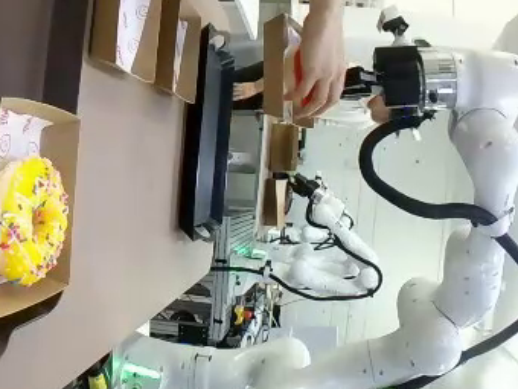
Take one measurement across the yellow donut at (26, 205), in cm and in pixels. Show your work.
True size ~ 9.3 cm
Edge pixels: (22, 284), (33, 158)
Apparent size = sqrt((33 - 22)**2 + (284 - 158)**2) = 126 px
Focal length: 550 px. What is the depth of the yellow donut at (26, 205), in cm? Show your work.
Depth = focal length * true size / apparent size = 550 * 9.3 / 126 = 40.6 cm
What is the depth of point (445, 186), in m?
4.76
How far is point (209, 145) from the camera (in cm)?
107.0
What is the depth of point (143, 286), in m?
0.80
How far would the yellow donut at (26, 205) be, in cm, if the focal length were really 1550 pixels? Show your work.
Depth = focal length * true size / apparent size = 1550 * 9.3 / 126 = 114.4 cm
